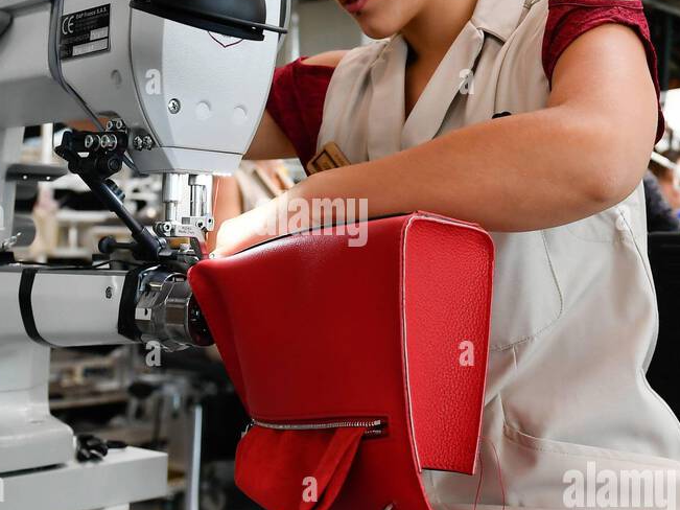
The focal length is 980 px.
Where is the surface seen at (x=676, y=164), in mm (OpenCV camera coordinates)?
(1719, -461, 5075)

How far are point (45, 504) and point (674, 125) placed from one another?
4.08m

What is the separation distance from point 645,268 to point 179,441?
13.7 ft

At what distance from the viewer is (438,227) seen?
72 centimetres

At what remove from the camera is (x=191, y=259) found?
100 centimetres

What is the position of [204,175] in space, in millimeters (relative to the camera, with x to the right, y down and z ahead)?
(-140, -82, 1003)

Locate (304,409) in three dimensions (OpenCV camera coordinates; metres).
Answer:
(-0.03, 0.12, 0.77)

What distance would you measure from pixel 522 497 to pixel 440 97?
42cm

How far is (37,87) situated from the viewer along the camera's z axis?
103 cm

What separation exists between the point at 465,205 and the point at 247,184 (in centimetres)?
278

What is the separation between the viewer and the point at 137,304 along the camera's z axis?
95 cm

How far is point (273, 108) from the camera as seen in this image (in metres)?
1.28

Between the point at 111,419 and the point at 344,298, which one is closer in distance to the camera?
the point at 344,298

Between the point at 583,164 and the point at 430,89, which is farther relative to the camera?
the point at 430,89

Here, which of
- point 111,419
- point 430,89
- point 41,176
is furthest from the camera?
point 111,419

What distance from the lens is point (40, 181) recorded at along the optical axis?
1322mm

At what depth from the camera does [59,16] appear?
3.27 ft

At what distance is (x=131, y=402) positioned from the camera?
5035 mm

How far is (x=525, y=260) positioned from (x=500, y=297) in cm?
4

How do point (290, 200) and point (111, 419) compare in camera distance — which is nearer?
point (290, 200)

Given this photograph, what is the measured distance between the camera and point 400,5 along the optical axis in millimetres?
1060

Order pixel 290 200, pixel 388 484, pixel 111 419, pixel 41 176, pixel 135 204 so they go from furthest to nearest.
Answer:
pixel 111 419 > pixel 135 204 > pixel 41 176 > pixel 290 200 > pixel 388 484

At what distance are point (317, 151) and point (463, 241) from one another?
0.53 metres
